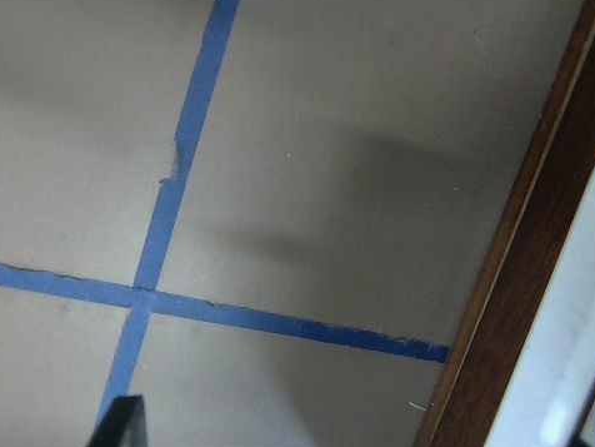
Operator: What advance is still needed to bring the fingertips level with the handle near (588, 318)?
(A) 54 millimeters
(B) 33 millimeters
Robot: B
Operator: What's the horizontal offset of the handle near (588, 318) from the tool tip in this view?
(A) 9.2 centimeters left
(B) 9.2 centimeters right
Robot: B
